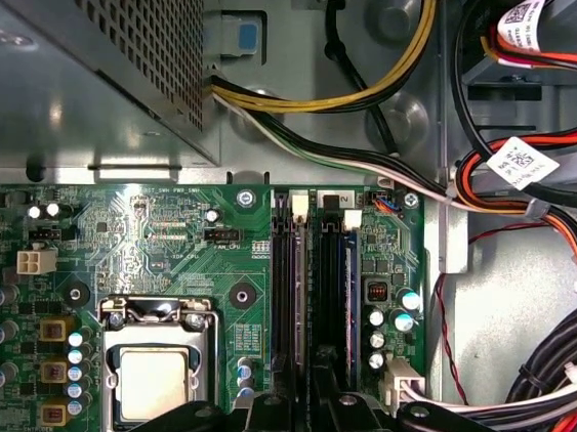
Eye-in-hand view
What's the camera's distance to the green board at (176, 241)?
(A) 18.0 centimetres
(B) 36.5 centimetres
(A) 18.0 centimetres
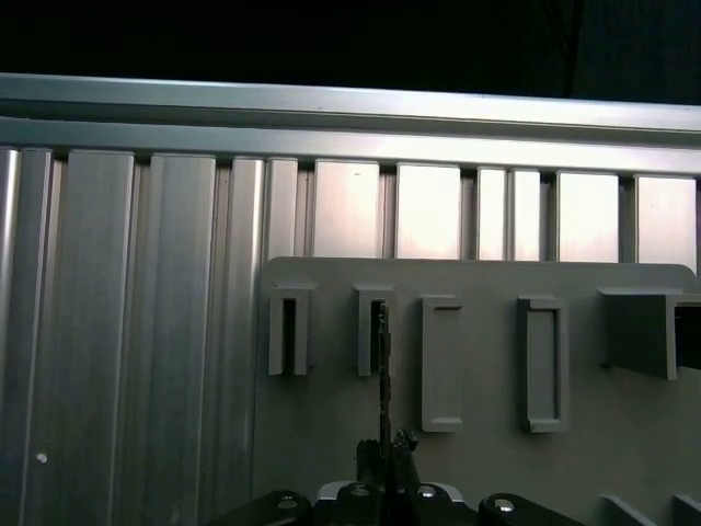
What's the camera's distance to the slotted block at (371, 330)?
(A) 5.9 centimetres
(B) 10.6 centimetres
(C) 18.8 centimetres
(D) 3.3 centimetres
(C) 18.8 centimetres
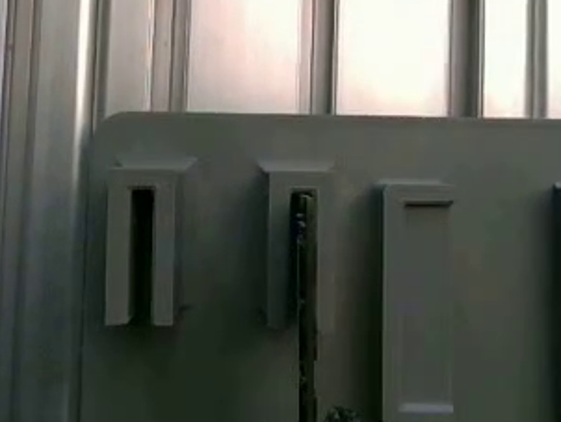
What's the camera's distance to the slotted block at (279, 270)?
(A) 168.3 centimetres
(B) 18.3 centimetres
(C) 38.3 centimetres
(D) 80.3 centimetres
(B) 18.3 centimetres
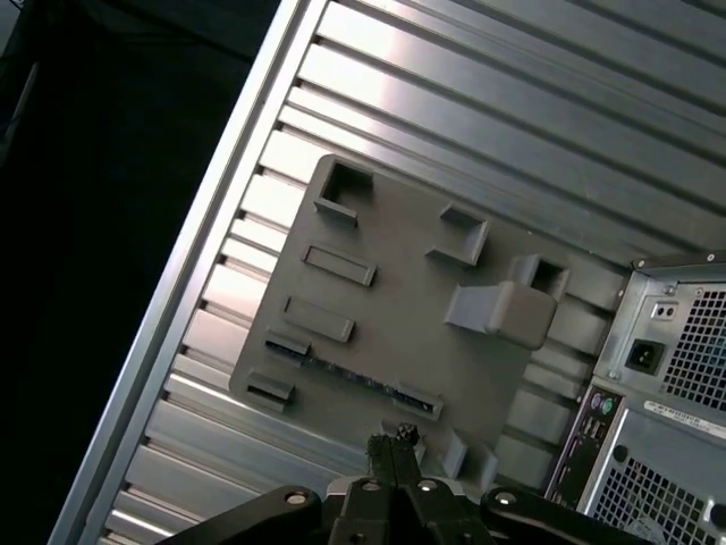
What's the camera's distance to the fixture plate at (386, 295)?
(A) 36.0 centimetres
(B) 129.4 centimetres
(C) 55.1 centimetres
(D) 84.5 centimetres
(A) 36.0 centimetres
